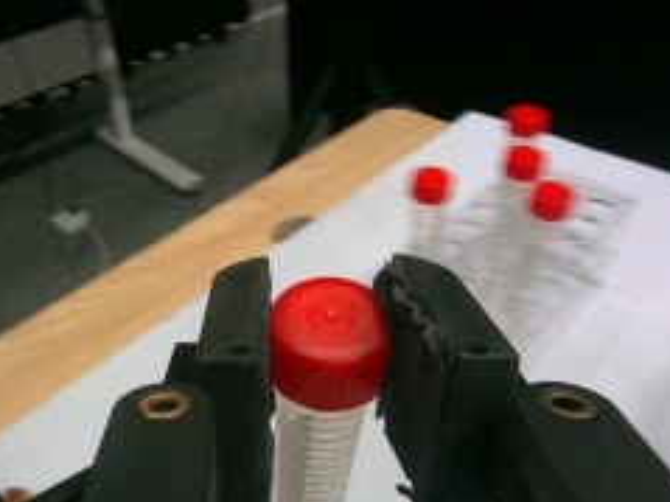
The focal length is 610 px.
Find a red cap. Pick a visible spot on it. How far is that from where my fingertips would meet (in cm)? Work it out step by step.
Where the fingertips would meet: pixel (323, 330), depth ≈ 11.4 cm
Red cap: pixel (332, 343), depth ≈ 8.8 cm
Forward = object depth - fingertip depth = 8.8 - 11.4 = -2.6 cm
Right of the fingertips ≈ -0.1 cm
Down from the fingertips ≈ 0.0 cm
Total distance = √(forward² + right² + down²) = √((-2.6)² + (-0.1)² + 0.0²) = 2.6 cm
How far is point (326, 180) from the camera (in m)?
0.580
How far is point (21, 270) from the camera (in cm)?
146.1
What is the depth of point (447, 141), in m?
0.584
